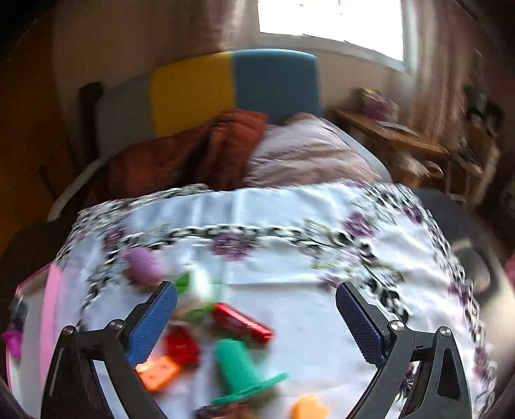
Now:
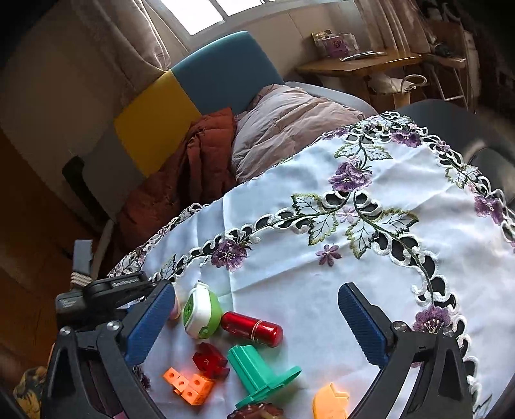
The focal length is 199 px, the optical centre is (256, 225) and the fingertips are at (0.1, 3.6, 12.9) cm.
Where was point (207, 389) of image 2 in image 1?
[171, 376]
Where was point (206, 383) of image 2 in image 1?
[174, 369]
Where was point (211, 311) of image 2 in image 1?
[205, 297]
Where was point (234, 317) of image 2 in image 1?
[228, 309]
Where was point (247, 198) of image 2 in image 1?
[261, 202]
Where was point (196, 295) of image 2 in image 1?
[195, 276]
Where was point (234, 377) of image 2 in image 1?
[209, 370]
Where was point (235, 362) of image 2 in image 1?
[225, 355]
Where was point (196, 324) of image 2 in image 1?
[187, 305]
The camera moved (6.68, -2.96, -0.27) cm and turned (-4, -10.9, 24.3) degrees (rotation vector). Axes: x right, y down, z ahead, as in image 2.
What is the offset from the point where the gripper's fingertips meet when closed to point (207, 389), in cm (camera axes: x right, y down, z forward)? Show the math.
In image 1: (171, 376)
Lens distortion: too large to triangulate
Depth by eye ≈ 16.2 cm
Right of the camera ≈ -5.6 cm
Down from the camera ≈ 18.4 cm
Offset = (right, down, depth) - fingertips = (-5.6, 18.4, 16.2) - (0.1, 3.6, 12.9) = (-5.7, 14.8, 3.3) cm
Between the fingers? no
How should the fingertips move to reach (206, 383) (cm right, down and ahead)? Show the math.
In image 1: (174, 369)
Lens distortion: too large to triangulate
Depth by eye ≈ 16.3 cm
Right of the camera ≈ -5.5 cm
Down from the camera ≈ 17.4 cm
Offset = (right, down, depth) - fingertips = (-5.5, 17.4, 16.3) - (0.1, 3.6, 12.9) = (-5.6, 13.8, 3.4) cm
Between the fingers? no
